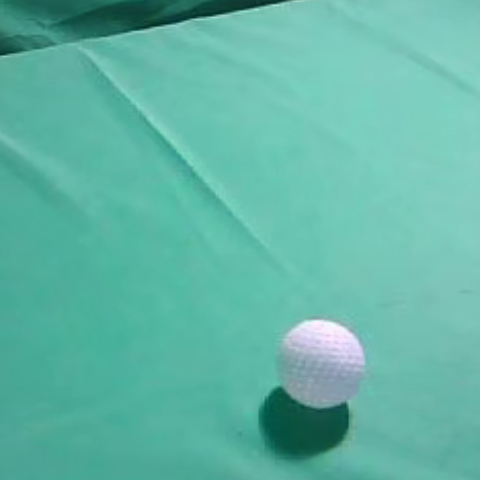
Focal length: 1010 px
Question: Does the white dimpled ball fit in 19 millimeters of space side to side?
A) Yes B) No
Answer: B

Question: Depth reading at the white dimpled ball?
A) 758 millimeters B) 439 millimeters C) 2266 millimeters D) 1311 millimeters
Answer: B

